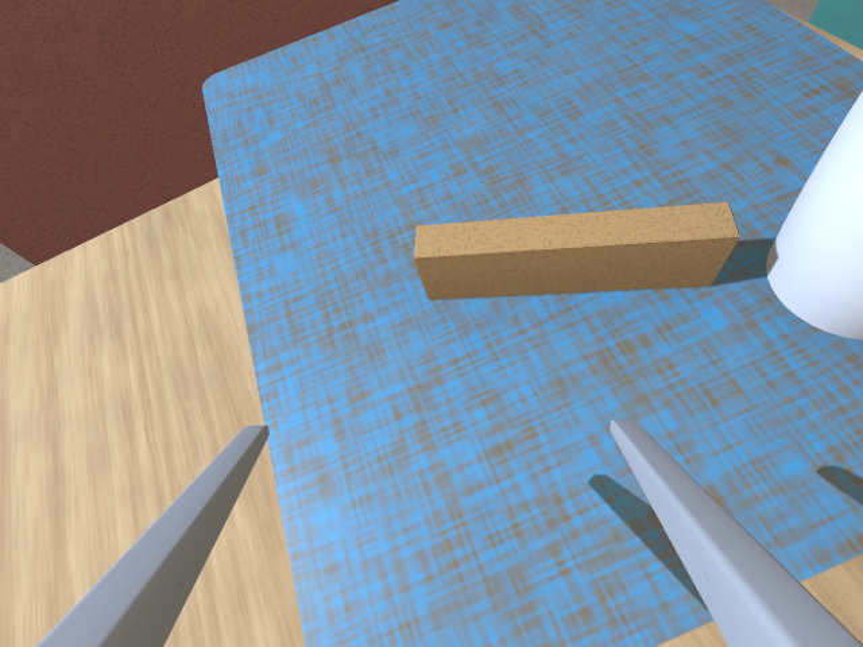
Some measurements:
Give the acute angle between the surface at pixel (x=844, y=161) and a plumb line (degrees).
2
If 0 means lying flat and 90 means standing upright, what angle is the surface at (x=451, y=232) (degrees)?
0
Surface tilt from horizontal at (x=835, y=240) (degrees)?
87
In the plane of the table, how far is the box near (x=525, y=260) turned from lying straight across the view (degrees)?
3
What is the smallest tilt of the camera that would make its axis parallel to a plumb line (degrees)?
31
